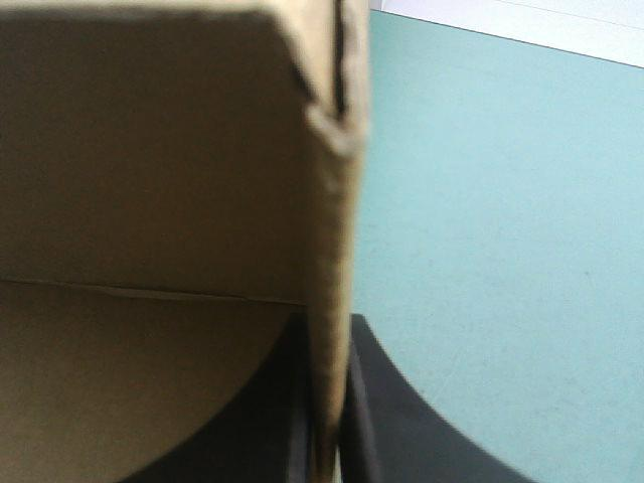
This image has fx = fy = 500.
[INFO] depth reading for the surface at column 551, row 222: 12 inches
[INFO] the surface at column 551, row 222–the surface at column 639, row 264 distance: 2 inches
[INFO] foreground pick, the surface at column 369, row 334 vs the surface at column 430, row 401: the surface at column 369, row 334
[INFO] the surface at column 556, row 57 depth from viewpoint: 16 inches
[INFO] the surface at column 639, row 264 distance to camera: 11 inches
